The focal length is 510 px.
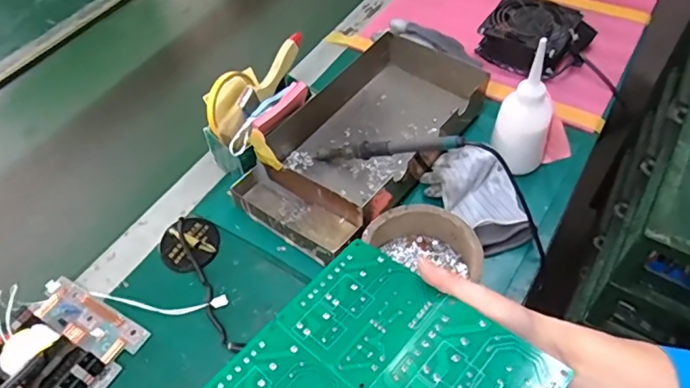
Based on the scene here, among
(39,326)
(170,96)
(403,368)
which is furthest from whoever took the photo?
(170,96)

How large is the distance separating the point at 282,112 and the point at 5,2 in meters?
0.720

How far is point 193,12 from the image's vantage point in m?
0.905

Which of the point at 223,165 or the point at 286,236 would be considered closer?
the point at 286,236

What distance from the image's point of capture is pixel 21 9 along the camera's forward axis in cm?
93.8

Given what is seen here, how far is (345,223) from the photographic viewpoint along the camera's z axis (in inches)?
22.29

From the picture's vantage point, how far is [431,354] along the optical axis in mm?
331

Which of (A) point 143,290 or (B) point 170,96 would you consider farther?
(B) point 170,96

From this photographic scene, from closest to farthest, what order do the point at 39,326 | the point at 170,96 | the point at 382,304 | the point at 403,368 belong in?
the point at 403,368 → the point at 382,304 → the point at 39,326 → the point at 170,96

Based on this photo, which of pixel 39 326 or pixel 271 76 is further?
pixel 271 76

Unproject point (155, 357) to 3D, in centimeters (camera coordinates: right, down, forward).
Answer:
(-19.5, 16.8, 52.0)

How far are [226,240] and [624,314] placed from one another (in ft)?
2.138

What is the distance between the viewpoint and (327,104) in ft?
2.261

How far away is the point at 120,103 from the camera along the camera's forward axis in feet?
2.454

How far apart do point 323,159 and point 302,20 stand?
1.134 feet

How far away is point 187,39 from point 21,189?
351 mm

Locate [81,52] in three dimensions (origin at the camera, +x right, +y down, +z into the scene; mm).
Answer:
(-429, -231, 825)

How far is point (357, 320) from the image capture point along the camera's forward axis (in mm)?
360

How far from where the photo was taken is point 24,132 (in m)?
0.733

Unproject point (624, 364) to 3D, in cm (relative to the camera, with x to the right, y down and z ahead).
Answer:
(18.4, 11.2, 33.4)

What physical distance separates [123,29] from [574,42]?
2.401 feet

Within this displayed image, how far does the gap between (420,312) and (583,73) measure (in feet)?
1.770

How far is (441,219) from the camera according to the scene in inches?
21.61
